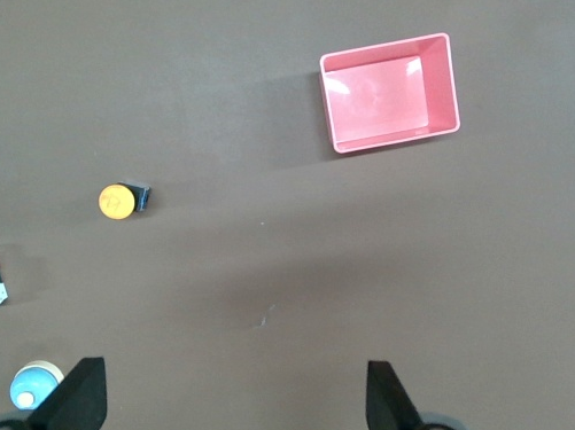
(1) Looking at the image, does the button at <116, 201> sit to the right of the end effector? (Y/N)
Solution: N
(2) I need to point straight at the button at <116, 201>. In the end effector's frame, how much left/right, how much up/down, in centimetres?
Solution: 15.7 to the left, then 3.2 up
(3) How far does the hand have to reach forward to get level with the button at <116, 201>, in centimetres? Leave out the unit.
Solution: 33.6
